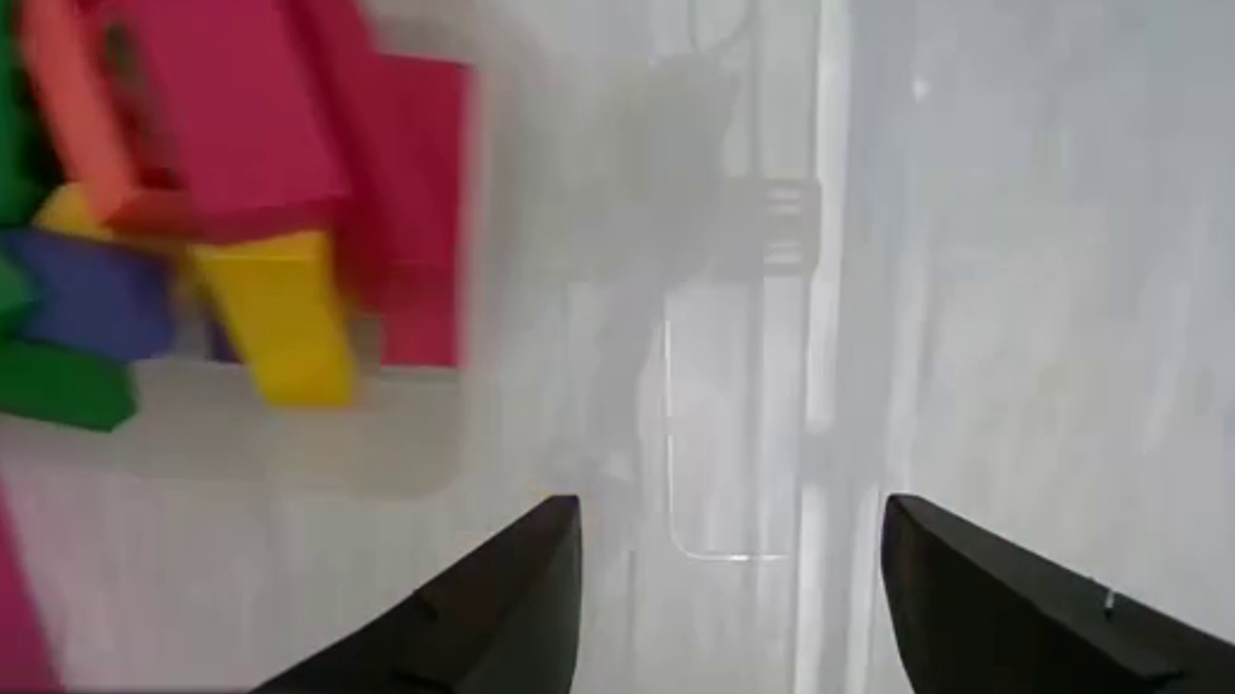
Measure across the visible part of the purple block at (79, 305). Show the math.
Actual size ≈ 2.7 cm
Edges: (71, 348), (93, 243)
Size in pixels = √((93 − 71)² + (348 − 243)²) = 107 px
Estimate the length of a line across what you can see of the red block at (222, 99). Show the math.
Actual size ≈ 3.0 cm
Edges: (162, 121), (306, 70)
Size in pixels = √((306 − 162)² + (121 − 70)²) = 153 px
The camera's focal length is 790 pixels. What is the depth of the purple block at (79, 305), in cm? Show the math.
Distance = focal length × actual size / size in pixels = 790 × 2.7 / 107 = 19.9 cm
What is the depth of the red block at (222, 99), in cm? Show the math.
Distance = focal length × actual size / size in pixels = 790 × 3.0 / 153 = 15.5 cm
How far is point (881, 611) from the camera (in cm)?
28.2
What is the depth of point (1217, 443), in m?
0.26
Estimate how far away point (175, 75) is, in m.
0.16
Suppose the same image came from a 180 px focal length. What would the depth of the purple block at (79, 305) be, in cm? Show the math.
Distance = focal length × actual size / size in pixels = 180 × 2.7 / 107 = 4.5 cm
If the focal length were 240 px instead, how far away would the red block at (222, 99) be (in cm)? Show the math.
Distance = focal length × actual size / size in pixels = 240 × 3.0 / 153 = 4.7 cm
